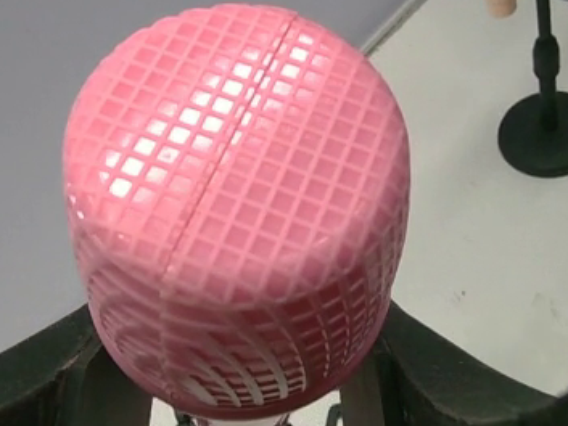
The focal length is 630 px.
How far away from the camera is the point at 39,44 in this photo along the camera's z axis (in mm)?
585

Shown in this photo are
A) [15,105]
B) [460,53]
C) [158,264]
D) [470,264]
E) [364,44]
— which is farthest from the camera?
[364,44]

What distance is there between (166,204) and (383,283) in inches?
1.26

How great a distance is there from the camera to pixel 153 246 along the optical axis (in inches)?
2.80

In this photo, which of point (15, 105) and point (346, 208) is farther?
point (15, 105)

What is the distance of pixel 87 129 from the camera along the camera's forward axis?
0.078m

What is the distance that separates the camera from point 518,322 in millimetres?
615

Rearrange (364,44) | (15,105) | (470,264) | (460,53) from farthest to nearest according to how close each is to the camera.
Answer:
(364,44) → (460,53) → (470,264) → (15,105)

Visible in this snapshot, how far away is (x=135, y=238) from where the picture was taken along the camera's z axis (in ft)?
0.234

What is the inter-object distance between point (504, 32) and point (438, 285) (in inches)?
13.99

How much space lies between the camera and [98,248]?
0.242 ft

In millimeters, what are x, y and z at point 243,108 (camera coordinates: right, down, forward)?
(-5, -13, 79)

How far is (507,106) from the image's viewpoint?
74.1cm

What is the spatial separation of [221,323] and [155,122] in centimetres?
2.6

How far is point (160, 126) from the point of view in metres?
0.077

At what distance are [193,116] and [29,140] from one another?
0.607 meters

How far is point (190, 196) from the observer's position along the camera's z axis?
0.074m

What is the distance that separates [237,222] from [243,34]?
2.9 cm

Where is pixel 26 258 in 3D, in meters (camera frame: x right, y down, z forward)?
(-0.287, 0.050, 0.700)

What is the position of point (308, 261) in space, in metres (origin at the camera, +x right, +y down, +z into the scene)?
(0.003, 0.005, 0.072)

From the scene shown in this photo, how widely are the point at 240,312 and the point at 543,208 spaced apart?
2.144 feet

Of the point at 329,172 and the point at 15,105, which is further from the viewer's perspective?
the point at 15,105

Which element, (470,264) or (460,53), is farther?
(460,53)
